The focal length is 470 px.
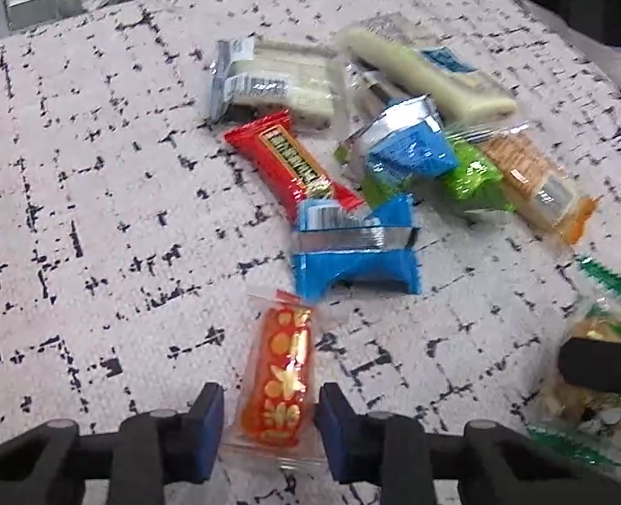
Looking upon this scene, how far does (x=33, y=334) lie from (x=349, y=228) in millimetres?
137

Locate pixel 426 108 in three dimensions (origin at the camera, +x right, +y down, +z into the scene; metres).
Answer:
(0.056, -0.069, 0.213)

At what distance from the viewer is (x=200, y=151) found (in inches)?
9.06

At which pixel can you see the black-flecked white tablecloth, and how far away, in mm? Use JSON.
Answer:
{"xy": [89, 215], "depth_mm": 202}

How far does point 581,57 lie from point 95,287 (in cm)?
42.4

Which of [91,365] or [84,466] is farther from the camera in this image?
[91,365]

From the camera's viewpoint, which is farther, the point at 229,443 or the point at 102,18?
the point at 102,18

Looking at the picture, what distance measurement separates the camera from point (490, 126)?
225 mm

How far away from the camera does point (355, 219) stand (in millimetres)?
192

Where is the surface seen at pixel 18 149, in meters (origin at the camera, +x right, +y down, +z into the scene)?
(-0.156, -0.059, 0.215)

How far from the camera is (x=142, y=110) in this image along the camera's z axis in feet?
0.786

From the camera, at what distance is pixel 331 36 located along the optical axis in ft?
1.016

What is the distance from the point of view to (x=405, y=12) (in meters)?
0.316

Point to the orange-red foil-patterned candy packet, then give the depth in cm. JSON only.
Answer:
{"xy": [278, 376], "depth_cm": 14.9}

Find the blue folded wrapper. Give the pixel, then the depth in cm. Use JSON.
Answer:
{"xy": [354, 256], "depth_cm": 19.0}

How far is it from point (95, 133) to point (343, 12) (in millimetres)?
202

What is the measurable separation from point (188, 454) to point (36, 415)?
0.096m

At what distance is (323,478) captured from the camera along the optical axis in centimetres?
15.8

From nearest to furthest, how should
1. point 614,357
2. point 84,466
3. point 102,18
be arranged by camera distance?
point 84,466 < point 614,357 < point 102,18

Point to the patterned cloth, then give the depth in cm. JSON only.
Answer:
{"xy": [57, 189], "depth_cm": 20.6}

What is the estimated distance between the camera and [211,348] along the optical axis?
17.9cm
